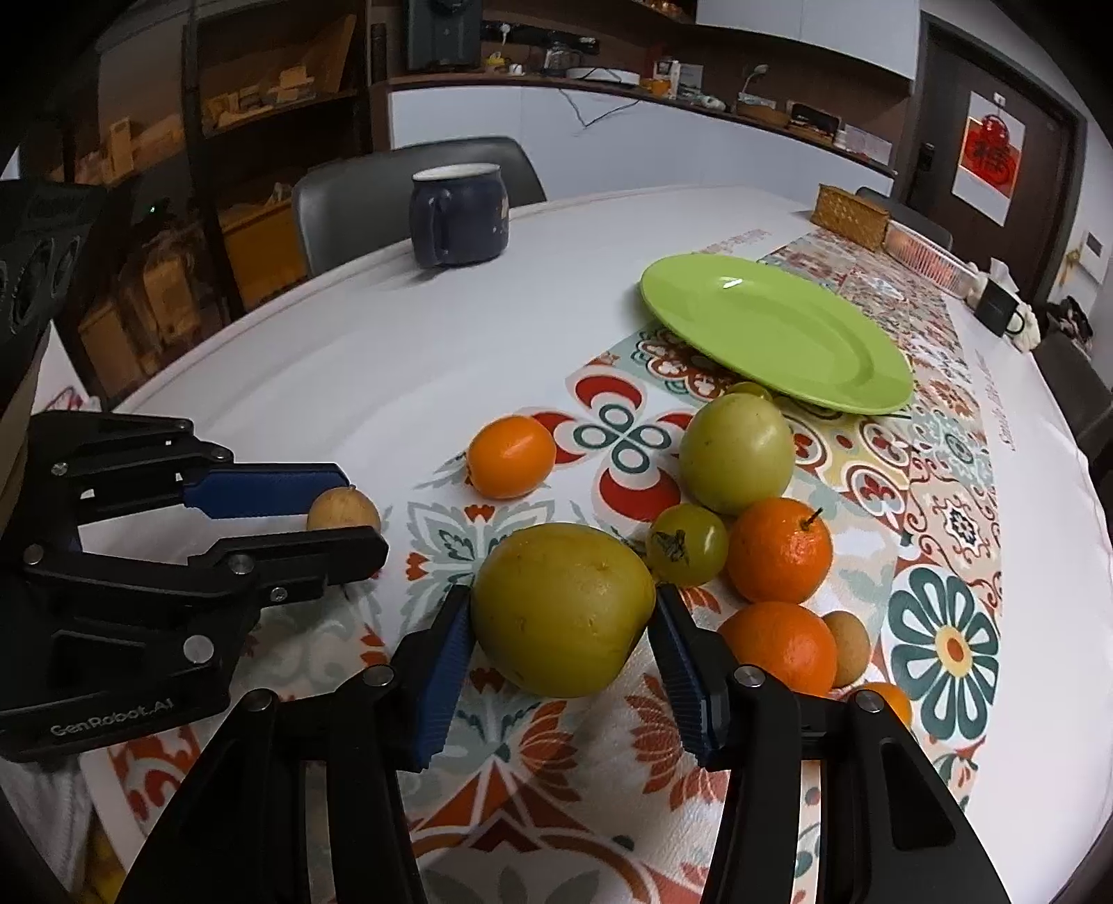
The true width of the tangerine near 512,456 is 1.4 inches.
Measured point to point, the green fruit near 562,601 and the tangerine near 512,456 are 3.0 inches apart.
